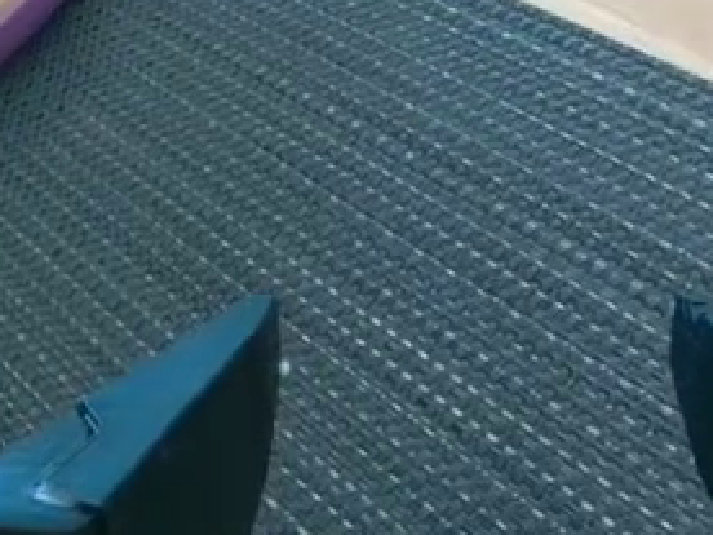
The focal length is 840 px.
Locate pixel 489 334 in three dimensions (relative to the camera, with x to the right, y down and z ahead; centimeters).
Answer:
(3.4, 1.7, 21.2)

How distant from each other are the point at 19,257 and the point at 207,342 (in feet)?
0.647

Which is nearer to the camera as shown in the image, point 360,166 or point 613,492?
point 613,492

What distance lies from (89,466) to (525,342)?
0.511 ft

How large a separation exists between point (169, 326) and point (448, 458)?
0.288ft

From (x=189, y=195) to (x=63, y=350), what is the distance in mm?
57

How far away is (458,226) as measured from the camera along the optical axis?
0.227m

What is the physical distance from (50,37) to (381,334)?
0.580 ft

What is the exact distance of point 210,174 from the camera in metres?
0.259

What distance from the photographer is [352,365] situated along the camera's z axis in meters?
0.220

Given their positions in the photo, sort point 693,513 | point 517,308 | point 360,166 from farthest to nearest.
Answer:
point 360,166
point 517,308
point 693,513

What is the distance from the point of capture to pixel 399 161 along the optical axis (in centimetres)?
24.1

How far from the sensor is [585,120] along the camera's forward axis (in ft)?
0.750

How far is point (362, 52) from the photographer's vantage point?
0.261 m

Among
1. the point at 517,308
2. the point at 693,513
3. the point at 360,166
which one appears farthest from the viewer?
the point at 360,166

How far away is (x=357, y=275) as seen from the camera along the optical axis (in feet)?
0.754

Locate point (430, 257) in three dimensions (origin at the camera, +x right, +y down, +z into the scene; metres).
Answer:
(0.020, -0.003, 0.226)

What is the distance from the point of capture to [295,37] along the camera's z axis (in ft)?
0.894

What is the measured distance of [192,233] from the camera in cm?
25.2

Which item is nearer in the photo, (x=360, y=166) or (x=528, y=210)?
(x=528, y=210)

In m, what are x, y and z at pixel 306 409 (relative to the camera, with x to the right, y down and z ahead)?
(-0.012, 0.036, 0.219)

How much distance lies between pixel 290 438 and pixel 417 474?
34mm

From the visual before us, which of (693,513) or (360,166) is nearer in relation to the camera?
(693,513)
